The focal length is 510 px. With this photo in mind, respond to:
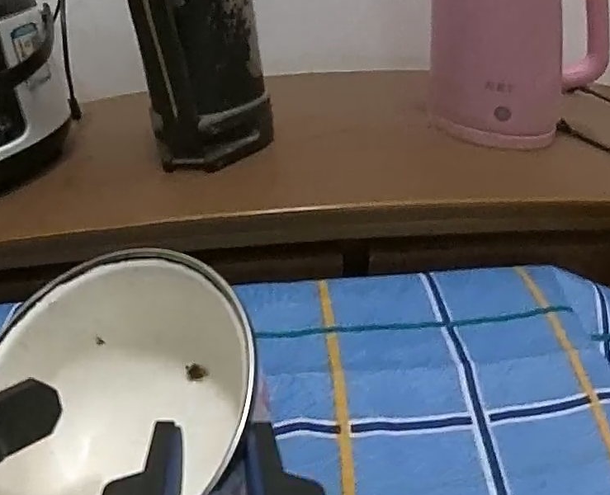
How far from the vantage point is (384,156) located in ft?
1.479

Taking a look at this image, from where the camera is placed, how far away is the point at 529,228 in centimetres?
39.1

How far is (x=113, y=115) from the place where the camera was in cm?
61.3

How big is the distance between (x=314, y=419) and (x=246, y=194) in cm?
19.5

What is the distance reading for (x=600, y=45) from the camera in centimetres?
42.9

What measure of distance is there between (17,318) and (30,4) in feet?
1.364

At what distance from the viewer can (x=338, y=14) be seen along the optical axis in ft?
2.207

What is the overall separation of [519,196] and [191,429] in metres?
0.333

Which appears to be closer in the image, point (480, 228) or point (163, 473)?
point (163, 473)

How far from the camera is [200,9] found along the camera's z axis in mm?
373

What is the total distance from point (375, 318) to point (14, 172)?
14.59 inches

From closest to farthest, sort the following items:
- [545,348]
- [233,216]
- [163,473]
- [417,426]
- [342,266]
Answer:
[163,473] < [417,426] < [545,348] < [233,216] < [342,266]

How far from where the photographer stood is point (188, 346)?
170mm

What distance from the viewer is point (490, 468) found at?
0.239m

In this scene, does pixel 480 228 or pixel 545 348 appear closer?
pixel 545 348

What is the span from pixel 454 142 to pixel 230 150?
0.218 meters

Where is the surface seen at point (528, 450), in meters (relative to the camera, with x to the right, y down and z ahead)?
(0.130, 0.106, 0.246)

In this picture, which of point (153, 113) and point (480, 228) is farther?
point (153, 113)

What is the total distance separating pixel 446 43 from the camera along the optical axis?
0.459m

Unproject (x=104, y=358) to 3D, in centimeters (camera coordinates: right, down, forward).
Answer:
(-7.4, 4.1, 17.3)

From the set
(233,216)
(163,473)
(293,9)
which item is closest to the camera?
(163,473)

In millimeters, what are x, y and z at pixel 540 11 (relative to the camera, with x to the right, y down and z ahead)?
(231, -225, 406)

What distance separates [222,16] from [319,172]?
15.5 cm
